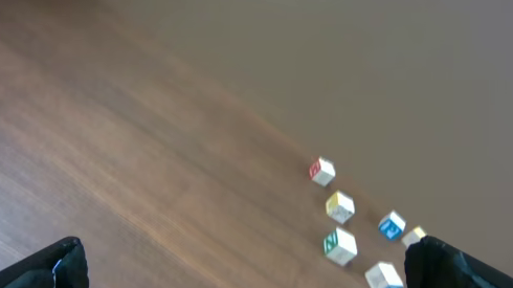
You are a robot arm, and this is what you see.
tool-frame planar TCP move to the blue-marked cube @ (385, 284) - Right 16.7 cm, down 28.8 cm.
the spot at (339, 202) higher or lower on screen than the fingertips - Higher.
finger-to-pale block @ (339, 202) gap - 44.3 cm.
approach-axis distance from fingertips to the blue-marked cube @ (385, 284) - 23.2 cm.
